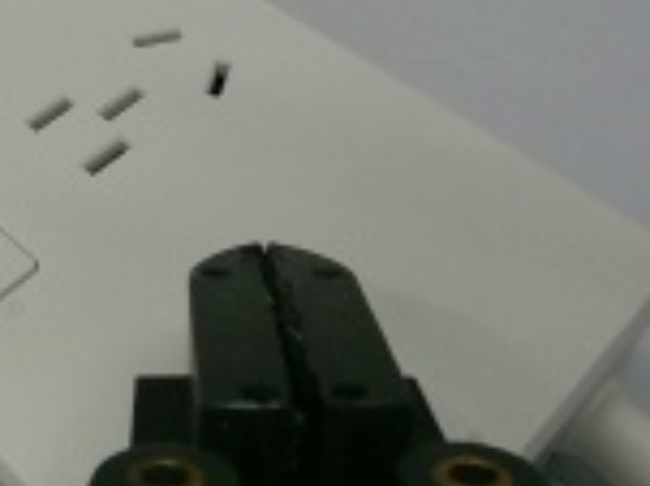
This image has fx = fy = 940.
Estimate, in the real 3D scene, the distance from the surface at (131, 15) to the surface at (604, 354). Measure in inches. Roughly 3.5 inches in a straight line.
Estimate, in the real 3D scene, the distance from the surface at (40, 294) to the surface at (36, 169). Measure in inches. Roughly 0.9 inches in a straight line.
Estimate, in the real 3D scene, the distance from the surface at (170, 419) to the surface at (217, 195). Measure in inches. Roughly 2.1 inches in a straight line.
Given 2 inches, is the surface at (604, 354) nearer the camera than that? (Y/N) N
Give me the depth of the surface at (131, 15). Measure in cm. Around 15.2 centimeters.
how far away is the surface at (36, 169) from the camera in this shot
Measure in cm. Maybe 13.1 centimeters.
